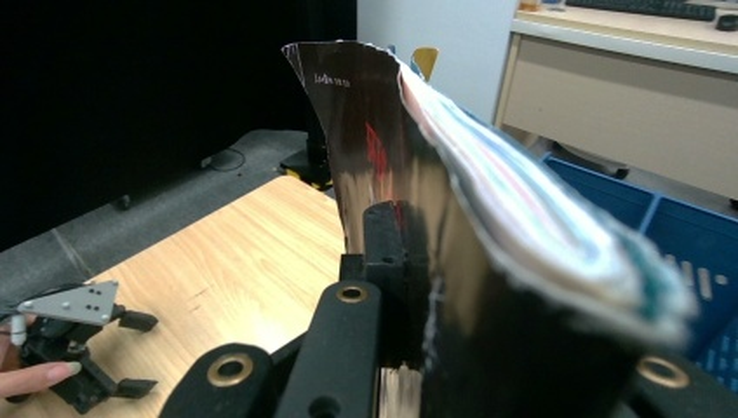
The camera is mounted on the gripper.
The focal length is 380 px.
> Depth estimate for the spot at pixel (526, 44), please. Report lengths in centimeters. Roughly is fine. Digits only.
132
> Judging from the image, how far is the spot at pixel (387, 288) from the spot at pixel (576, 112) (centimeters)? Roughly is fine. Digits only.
147
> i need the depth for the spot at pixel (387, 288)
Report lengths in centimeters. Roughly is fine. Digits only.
9
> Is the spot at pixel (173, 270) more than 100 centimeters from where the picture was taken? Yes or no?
No
